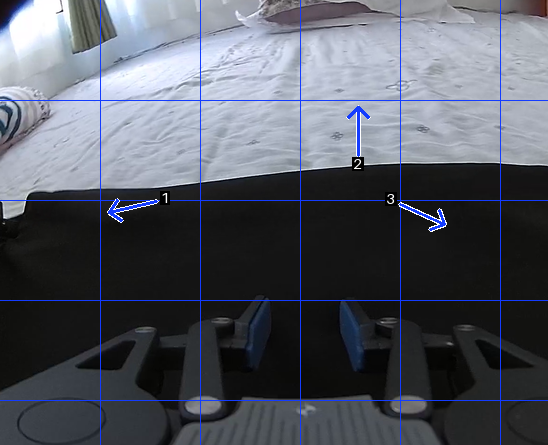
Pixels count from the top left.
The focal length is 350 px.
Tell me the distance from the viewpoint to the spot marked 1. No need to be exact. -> 273 mm
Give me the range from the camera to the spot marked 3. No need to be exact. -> 207 mm
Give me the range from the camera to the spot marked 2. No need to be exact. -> 413 mm
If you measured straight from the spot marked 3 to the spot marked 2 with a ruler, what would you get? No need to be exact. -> 251 mm
